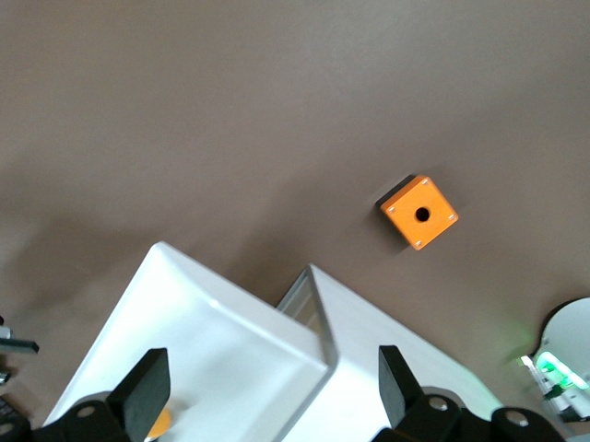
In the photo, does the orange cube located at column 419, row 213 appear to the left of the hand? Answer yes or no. No.
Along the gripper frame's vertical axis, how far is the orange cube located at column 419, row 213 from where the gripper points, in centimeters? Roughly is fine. Up by 3 centimeters.
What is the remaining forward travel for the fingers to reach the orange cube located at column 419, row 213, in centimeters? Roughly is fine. ~34 centimeters.
